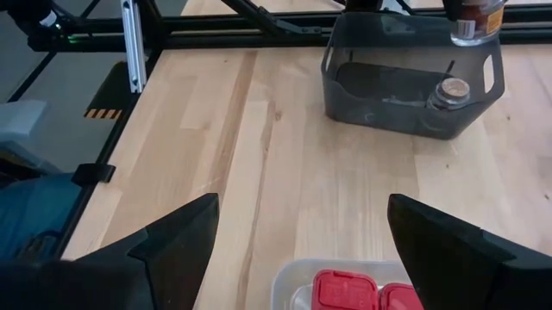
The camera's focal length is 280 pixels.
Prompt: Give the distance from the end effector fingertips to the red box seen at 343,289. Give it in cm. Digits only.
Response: 13.3

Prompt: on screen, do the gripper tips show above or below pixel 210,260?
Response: above

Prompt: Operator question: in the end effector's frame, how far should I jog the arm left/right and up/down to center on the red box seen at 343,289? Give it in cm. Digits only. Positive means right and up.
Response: (3.9, -11.0)

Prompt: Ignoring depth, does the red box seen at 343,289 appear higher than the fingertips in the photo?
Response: no

